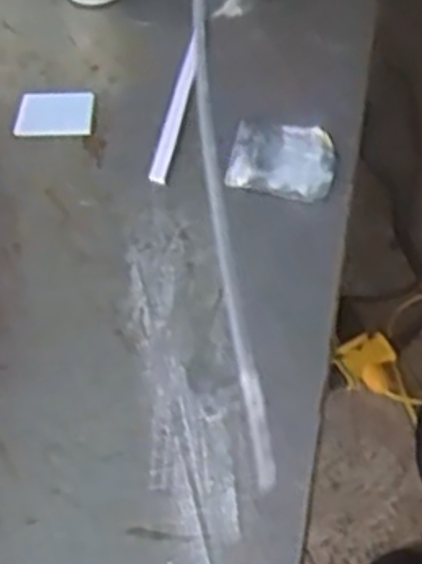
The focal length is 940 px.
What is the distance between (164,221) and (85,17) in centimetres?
22.6

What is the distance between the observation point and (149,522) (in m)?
0.524

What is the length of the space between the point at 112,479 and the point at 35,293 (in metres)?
0.140

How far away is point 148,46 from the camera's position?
28.86 inches

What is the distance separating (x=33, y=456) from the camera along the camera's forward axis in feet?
1.800

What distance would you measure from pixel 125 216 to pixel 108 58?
16.0cm

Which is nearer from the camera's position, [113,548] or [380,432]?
[113,548]

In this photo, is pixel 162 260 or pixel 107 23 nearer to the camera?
pixel 162 260

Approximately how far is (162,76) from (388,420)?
2.627 feet

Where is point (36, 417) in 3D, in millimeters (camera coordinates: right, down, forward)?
(-104, 81, 563)

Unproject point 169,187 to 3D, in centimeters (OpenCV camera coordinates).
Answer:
(-2.9, -6.6, 65.0)

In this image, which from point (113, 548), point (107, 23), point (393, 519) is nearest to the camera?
point (113, 548)

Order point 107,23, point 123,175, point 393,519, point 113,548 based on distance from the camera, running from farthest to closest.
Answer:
1. point 393,519
2. point 107,23
3. point 123,175
4. point 113,548

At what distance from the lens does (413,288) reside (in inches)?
58.00

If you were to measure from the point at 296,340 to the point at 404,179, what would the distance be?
94.5 cm

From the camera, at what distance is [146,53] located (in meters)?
0.730

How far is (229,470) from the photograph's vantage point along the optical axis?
1.768 feet

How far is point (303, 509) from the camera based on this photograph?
530 millimetres

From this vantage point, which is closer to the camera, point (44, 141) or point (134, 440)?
point (134, 440)

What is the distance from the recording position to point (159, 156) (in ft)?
2.128

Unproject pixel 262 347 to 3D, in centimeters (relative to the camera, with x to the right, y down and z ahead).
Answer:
(3.2, 4.0, 58.5)

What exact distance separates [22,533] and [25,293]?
6.22 inches

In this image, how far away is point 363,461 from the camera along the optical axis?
1.350 meters
